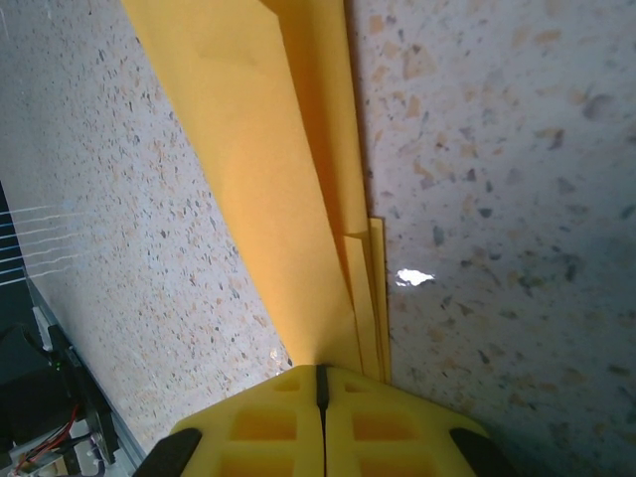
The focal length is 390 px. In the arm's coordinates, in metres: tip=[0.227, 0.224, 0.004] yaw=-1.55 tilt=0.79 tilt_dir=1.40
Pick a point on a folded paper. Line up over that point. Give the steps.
Folded paper: pixel (268, 169)
Going straight down, the gripper lands at: (331, 382)
Gap right in the picture: about -0.010 m
Gap up in the picture: about 0.051 m
Picture right, in the arm's axes = (cos(yaw), sin(yaw)) = (cos(-1.55), sin(-1.55)) = (0.021, -1.000)
Picture up, in the arm's axes = (-sin(yaw), cos(yaw)) = (1.000, 0.021)
Move = gap right * picture right + gap up * picture up = -0.010 * (0.021, -1.000) + 0.051 * (1.000, 0.021) = (0.051, 0.011) m
Target = tip + move = (0.227, 0.224) + (0.051, 0.011) = (0.278, 0.235) m
Distance to move = sqrt(0.051^2 + 0.011^2) = 0.052 m
Lined up before the move (within 0.02 m)? 0.052 >= 0.02, so no
